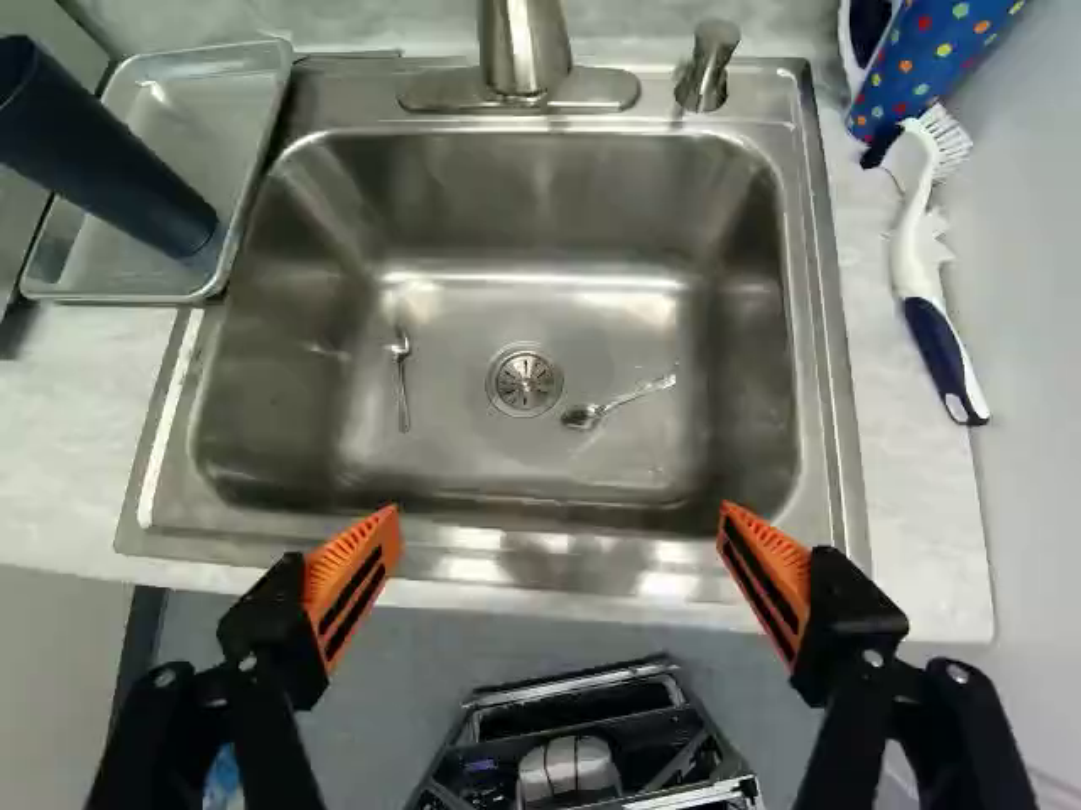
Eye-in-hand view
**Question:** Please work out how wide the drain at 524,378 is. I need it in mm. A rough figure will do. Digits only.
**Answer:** 105

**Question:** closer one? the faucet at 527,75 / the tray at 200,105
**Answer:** faucet

